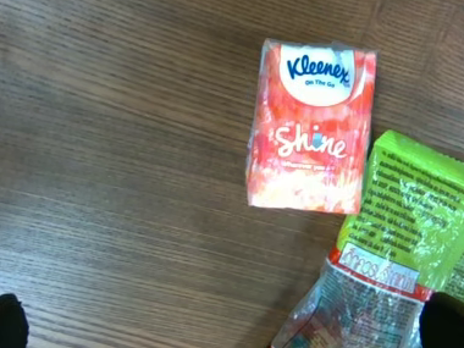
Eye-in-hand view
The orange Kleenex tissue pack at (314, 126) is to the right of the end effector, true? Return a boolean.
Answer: True
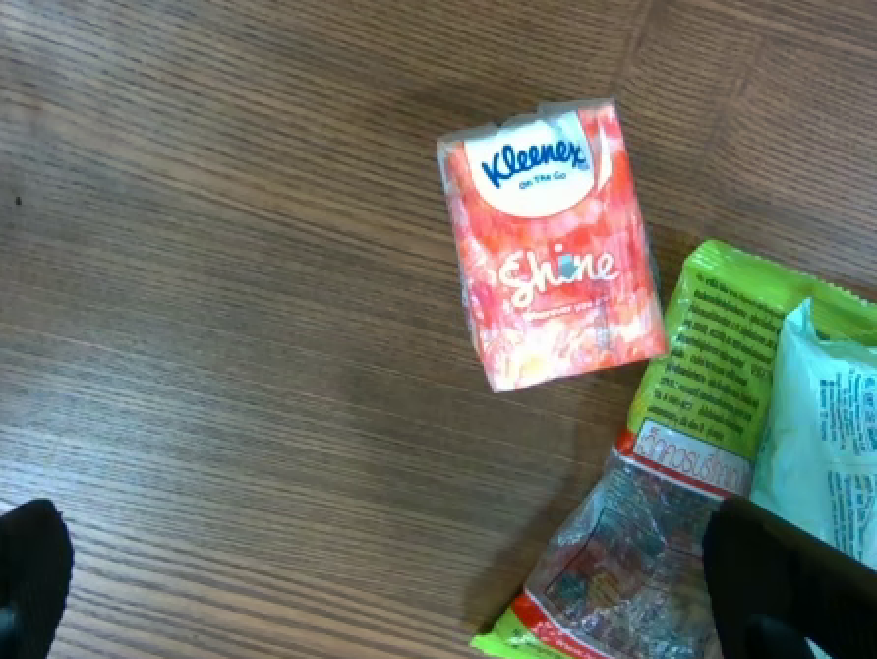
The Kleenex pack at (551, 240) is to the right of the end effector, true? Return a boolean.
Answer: True
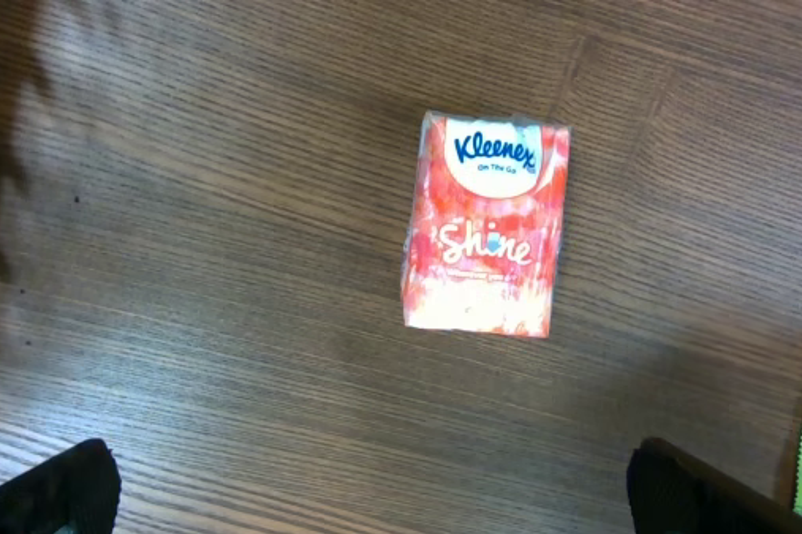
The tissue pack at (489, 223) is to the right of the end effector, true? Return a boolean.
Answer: True
